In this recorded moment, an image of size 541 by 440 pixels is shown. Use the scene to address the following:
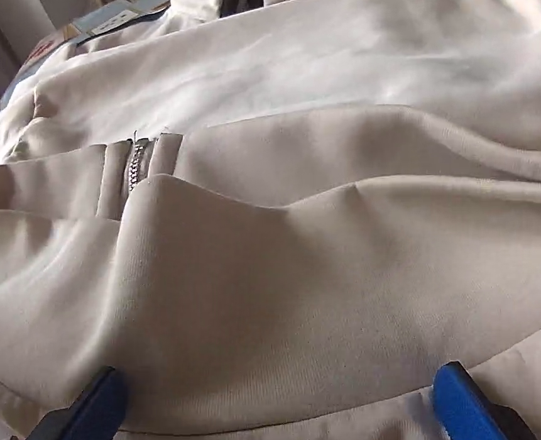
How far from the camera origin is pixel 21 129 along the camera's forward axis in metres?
0.239

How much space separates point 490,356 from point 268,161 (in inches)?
3.94

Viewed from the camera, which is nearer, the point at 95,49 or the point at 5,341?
the point at 5,341

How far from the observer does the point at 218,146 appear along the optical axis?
0.492 ft

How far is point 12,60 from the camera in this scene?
1308mm

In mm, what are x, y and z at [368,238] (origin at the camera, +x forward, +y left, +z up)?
(118, -31, -5)

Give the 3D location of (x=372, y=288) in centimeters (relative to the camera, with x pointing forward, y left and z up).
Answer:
(11.1, -3.0, -2.0)

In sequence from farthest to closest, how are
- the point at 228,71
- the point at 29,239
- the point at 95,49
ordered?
the point at 95,49, the point at 228,71, the point at 29,239

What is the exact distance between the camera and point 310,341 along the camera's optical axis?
0.105 metres

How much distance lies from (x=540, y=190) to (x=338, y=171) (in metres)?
0.071

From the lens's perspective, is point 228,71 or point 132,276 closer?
point 132,276

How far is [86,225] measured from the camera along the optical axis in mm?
141

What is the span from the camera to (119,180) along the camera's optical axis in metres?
0.156

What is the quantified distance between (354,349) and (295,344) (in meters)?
0.017

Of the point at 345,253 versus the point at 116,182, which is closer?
the point at 345,253

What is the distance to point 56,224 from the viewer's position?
15.3cm

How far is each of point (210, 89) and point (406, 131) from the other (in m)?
0.117

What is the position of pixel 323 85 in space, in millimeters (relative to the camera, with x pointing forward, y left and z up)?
(174, -24, 64)

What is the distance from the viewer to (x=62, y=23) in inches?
51.72

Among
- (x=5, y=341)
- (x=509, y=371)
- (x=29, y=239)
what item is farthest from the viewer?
(x=29, y=239)

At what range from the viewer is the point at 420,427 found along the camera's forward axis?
3.45 inches

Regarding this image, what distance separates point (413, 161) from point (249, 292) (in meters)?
0.072

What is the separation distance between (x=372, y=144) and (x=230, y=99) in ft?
0.292
